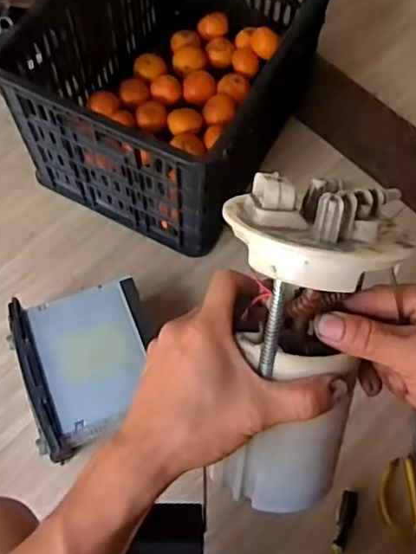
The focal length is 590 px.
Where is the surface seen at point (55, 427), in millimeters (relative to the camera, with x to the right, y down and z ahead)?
(-185, 182, 724)

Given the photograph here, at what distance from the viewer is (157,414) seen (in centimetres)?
35.7

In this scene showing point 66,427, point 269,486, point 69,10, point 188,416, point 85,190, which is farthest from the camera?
point 85,190

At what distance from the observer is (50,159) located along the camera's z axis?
911mm

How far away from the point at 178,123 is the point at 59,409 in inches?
20.30

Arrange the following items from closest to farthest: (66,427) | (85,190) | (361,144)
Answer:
(66,427) < (85,190) < (361,144)

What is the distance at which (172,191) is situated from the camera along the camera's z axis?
80.9cm

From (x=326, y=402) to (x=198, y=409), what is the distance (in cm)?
7.7

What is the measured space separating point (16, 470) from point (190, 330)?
54.1 centimetres

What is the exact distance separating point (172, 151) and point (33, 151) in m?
0.299

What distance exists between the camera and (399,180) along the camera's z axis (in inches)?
40.29

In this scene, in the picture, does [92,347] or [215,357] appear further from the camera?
[92,347]

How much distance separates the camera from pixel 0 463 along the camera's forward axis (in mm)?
807

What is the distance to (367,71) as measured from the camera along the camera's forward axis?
114.4 cm

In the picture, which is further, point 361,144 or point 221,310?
point 361,144

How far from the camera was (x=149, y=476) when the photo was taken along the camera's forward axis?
13.56 inches

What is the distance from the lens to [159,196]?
0.836m

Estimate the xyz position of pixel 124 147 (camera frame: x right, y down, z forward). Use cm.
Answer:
(-11.2, -17.3, 77.4)

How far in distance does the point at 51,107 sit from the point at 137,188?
0.529 ft

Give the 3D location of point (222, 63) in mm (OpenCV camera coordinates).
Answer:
(26, -393, 1060)

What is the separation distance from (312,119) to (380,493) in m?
0.644

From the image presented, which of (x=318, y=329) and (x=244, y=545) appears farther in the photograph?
(x=244, y=545)

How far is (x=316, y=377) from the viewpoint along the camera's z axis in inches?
14.12
